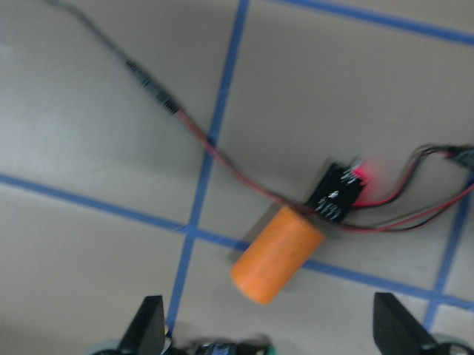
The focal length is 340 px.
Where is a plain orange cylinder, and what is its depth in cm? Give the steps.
Pixel: (289, 239)
Edge pixels: (243, 293), (306, 219)
Apparent size = √((306 − 243)² + (293 − 219)²) = 97 px
Actual size ≈ 8.1 cm
Distance from the camera = focal length × actual size ÷ apparent size = 340 × 8.1 ÷ 97 = 28.4 cm
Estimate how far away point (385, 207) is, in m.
0.299
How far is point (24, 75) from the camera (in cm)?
32.0
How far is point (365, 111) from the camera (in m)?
0.296
